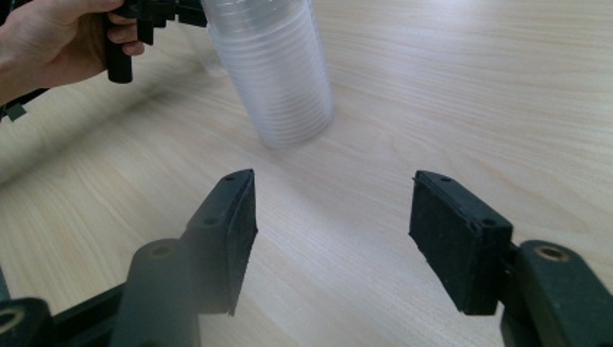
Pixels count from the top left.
farther from camera: the spot at (x=489, y=320) than the spot at (x=464, y=175)?
A: No
B: Yes
A
The spot at (x=466, y=171) is less than 10 cm from camera, true?
A: No
B: Yes
A
What is the distance between the camera and the spot at (x=495, y=106)?
A: 22.5 cm
B: 46.9 cm
C: 32.4 cm
A
From the camera, how far is the spot at (x=204, y=232)?
A: 7.0 cm
B: 2.7 cm
C: 4.4 cm
A
i need the depth for the spot at (x=558, y=15)
A: 27.4 cm
B: 17.9 cm
A
What depth would a depth sensor at the camera report for the spot at (x=143, y=71)?
A: 41.5 cm
B: 80.8 cm
A
Work out how far the spot at (x=466, y=171) is from the spot at (x=143, y=71).
A: 82.7 cm
B: 168.2 cm
C: 40.7 cm
D: 341.9 cm
C
